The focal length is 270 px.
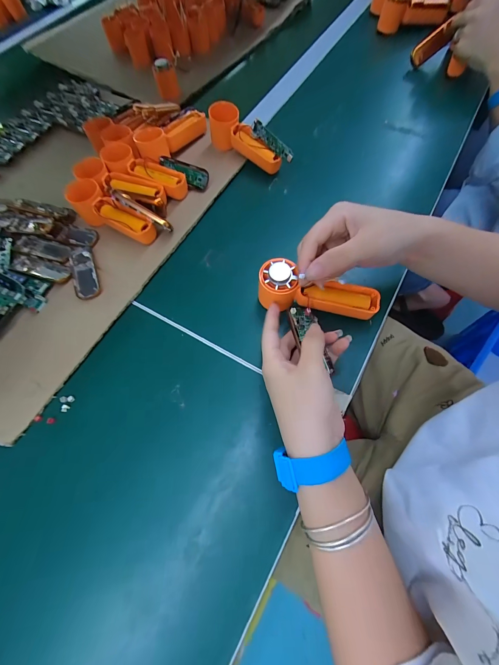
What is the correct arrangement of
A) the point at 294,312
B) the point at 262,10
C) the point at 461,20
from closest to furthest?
1. the point at 294,312
2. the point at 461,20
3. the point at 262,10

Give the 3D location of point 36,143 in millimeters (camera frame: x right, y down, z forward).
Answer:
(-372, -329, 476)

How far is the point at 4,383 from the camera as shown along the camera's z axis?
0.985 ft

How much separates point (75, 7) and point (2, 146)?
0.637 metres

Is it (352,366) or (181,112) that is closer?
(352,366)

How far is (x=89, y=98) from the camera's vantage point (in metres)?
0.504

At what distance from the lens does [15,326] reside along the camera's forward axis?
329 millimetres

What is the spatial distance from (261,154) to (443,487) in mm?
438

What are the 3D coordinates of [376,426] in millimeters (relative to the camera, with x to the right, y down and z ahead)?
(200, 147, 429)

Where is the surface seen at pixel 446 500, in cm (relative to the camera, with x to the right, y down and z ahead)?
(14.3, 12.3, 19.9)

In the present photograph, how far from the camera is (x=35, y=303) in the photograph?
1.100ft

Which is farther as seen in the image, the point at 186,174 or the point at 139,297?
the point at 186,174

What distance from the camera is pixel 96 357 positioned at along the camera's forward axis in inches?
12.31

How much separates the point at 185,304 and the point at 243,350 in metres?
0.092

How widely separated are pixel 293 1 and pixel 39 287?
2.781 feet

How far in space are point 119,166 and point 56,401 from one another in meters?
0.318

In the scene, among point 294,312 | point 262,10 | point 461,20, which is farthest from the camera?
point 262,10

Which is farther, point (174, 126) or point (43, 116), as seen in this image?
point (43, 116)

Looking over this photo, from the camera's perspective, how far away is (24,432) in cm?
28.1

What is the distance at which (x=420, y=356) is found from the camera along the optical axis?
1.409 ft

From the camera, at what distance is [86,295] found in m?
0.333

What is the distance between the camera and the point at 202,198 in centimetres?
39.3

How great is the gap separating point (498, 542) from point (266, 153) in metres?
0.461
